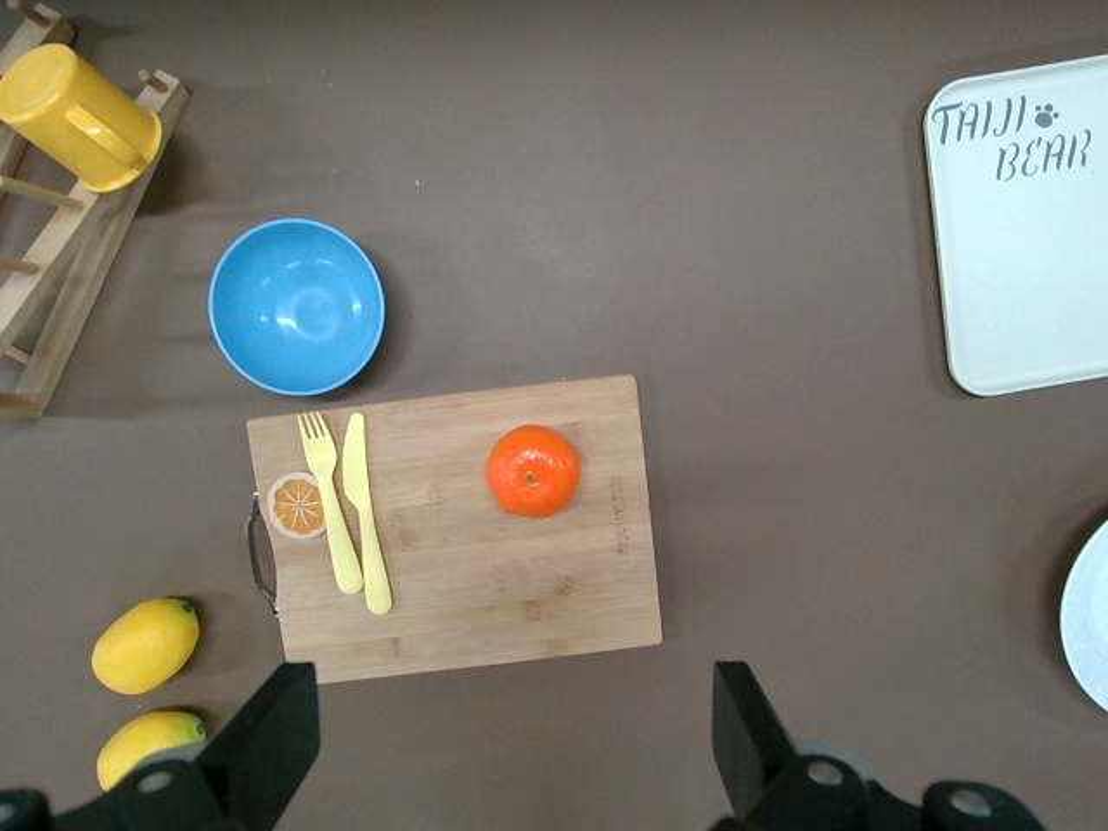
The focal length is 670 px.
I'm about to grab the orange at <532, 468>. How wide is it in inches?
2.9 in.
How far is the cutting board at <494, 587> located from the orange at <532, 468> in inches?
5.2 in.
